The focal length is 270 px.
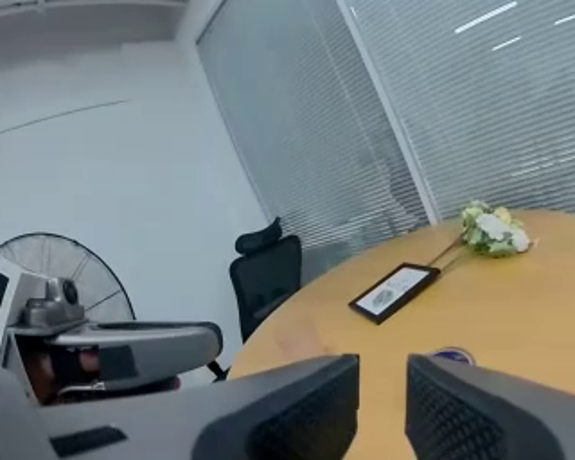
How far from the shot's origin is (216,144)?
6.082ft

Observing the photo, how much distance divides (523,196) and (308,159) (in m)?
1.04

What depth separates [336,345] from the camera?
54.7 cm

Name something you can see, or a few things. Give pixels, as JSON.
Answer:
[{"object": "tape", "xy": [451, 354]}]

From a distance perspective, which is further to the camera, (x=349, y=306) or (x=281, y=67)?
(x=281, y=67)

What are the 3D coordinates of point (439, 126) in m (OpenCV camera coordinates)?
(0.535, -0.390, 0.845)

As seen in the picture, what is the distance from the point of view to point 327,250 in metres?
1.58

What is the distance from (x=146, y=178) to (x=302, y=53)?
3.793 ft

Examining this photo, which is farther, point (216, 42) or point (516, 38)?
point (216, 42)

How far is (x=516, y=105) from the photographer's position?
615 millimetres

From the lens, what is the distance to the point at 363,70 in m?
1.00

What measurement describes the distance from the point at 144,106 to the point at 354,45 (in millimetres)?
1421

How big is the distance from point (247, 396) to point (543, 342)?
39.7 cm

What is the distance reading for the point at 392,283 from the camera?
2.144ft

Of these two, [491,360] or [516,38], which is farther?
[516,38]

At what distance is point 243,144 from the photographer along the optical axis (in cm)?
176.0

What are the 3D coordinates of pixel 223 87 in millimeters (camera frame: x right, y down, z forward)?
(-450, -904, 1703)

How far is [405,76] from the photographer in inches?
34.24
